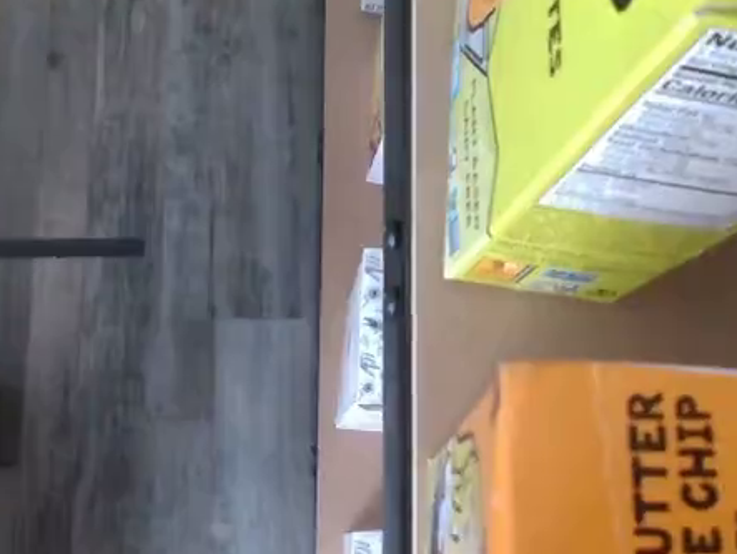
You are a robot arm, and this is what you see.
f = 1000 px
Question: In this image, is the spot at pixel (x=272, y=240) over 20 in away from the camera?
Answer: yes

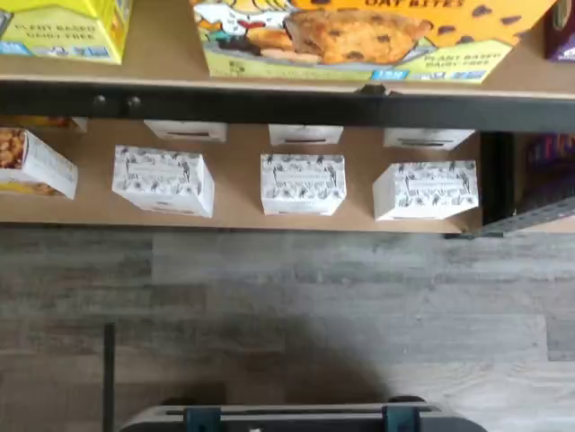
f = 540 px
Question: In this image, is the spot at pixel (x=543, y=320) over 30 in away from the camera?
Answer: yes

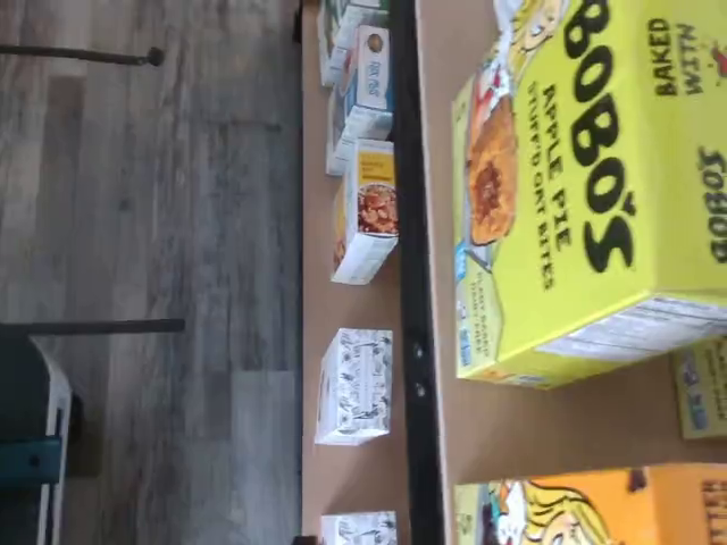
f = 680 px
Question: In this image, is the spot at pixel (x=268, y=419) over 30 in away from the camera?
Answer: yes

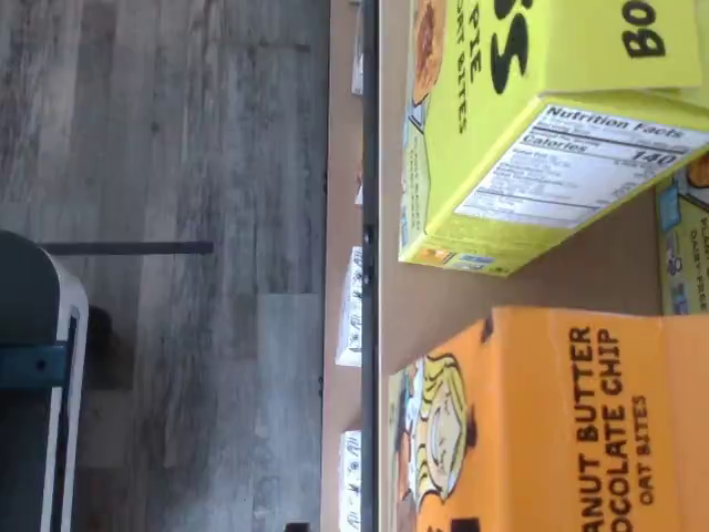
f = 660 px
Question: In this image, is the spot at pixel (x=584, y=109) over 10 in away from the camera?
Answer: no

